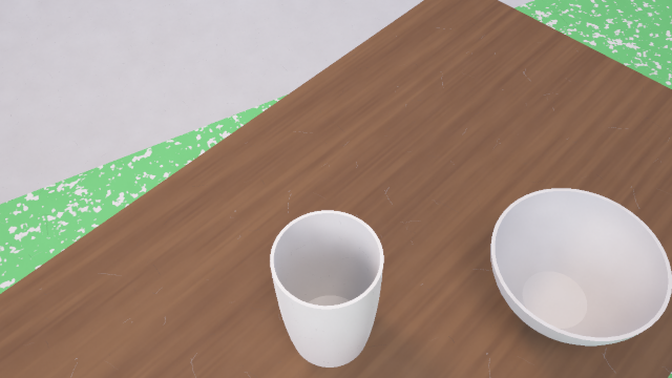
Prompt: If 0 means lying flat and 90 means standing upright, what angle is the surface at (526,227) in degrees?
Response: 62

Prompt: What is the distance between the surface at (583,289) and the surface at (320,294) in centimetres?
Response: 16.0

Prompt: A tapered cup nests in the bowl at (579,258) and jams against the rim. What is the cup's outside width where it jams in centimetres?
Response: 9.1

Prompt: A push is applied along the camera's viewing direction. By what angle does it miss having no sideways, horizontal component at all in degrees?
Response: 37

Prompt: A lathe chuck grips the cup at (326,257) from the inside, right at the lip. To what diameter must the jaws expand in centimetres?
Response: 5.1

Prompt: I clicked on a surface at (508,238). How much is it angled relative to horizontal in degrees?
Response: 64

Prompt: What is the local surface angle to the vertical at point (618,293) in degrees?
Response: 34

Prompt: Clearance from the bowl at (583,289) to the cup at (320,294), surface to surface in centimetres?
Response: 6.3

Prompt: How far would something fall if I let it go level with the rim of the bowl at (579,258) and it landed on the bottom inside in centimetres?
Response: 4.9

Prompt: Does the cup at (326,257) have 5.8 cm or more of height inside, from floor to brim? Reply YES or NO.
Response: YES

